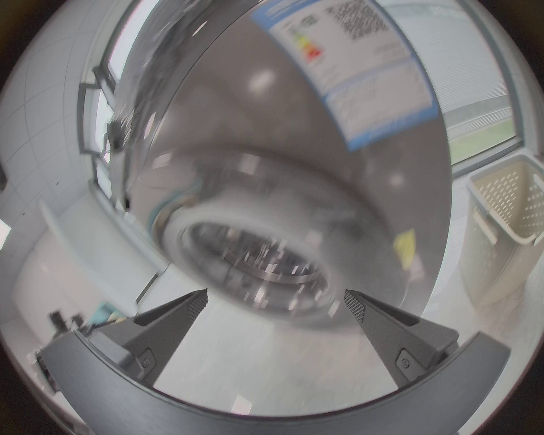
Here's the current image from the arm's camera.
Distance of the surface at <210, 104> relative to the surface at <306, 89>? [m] Approximately 0.072 metres.
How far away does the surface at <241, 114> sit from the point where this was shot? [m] Somewhere near 0.091 metres.
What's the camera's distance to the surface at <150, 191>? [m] 0.198 metres from the camera.
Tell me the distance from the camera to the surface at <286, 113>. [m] 0.083 metres, roughly.
